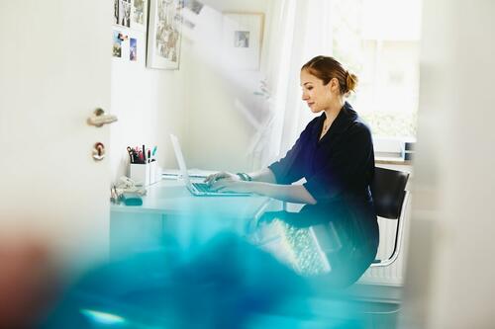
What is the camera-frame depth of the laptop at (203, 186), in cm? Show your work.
Edge pixels: (171, 134), (247, 195)
Physical size across the line of sight ≈ 36.3 cm
Size in the image = sqrt((247 - 171)^2 + (195 - 134)^2) = 97 px
Focal length ≈ 720 px
Depth = focal length * physical size / size in the image = 720 * 36.3 / 97 = 269.4 cm
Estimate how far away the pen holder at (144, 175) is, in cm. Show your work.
Edge pixels: (129, 173), (160, 173)
Physical size across the line of sight ≈ 11.9 cm
Size in the image = 160 - 129 = 31 px
Depth = focal length * physical size / size in the image = 720 * 11.9 / 31 = 276.4 cm
